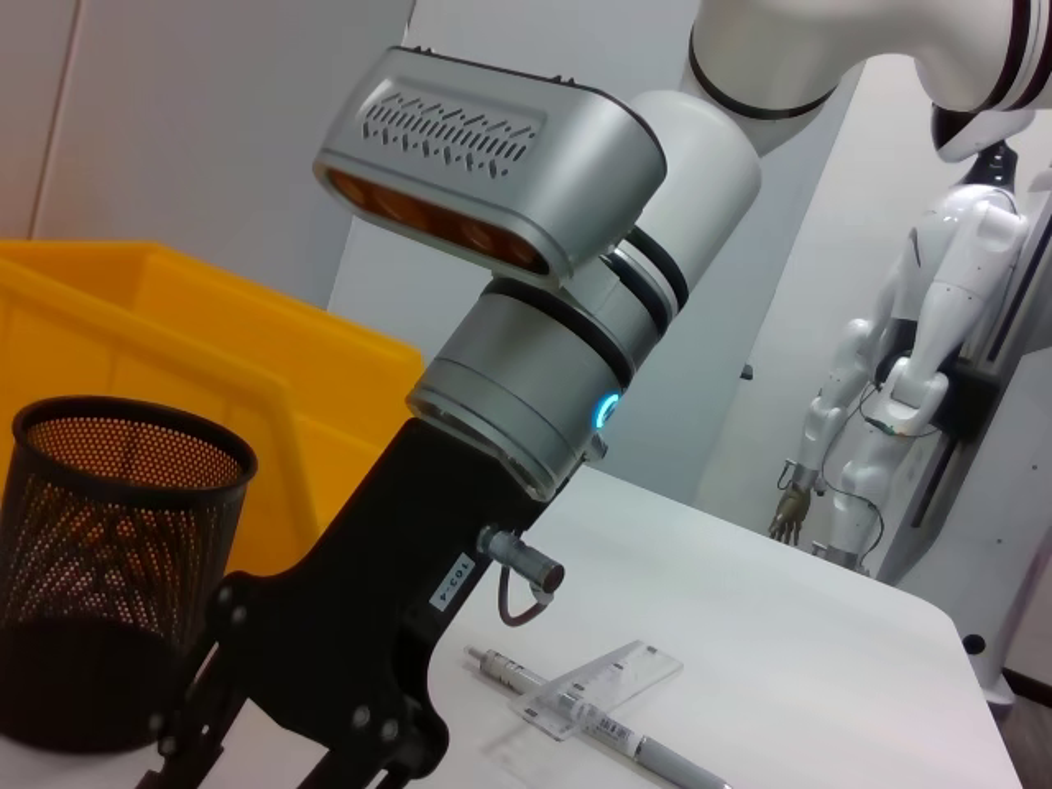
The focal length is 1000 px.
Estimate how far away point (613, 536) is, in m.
0.73
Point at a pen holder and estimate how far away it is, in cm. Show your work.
Pixel: (115, 559)
Edge pixels: (91, 753), (141, 401)
Size in pixels = √((141 - 91)² + (753 - 401)²) = 356 px
Physical size ≈ 13.0 cm
Depth = focal length × physical size / size in pixels = 1000 × 13.0 / 356 = 36.5 cm
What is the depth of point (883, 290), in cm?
220.5
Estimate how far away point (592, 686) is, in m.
0.50
